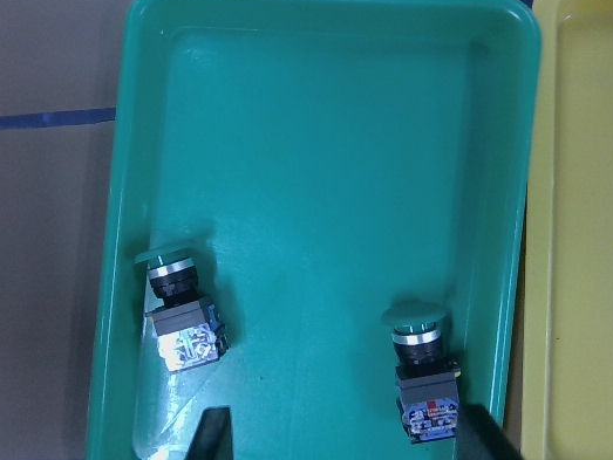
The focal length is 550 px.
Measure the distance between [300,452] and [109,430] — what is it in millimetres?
123

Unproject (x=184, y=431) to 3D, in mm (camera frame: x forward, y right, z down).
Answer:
(359, -81, 133)

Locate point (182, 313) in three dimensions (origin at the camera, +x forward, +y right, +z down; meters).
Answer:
(0.331, -0.076, 0.051)

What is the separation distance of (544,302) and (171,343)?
0.223m

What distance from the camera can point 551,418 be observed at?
0.341 metres

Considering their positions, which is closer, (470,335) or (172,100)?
(470,335)

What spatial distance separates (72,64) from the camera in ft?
1.216

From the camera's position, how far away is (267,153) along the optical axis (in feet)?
1.171

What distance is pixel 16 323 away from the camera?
37.1 centimetres

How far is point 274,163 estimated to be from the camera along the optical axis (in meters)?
0.357

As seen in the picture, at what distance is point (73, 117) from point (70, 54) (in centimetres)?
4.3

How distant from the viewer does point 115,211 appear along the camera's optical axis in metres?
0.343

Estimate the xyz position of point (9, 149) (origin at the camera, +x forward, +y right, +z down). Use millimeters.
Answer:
(373, -204, -56)

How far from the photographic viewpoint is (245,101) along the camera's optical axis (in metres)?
0.359

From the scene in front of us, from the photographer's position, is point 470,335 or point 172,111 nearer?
point 470,335

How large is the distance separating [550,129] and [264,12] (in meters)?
0.187

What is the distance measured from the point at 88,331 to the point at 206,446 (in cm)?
26.9

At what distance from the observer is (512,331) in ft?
1.082

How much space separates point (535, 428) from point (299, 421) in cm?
14.3

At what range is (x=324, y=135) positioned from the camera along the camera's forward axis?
0.355 m
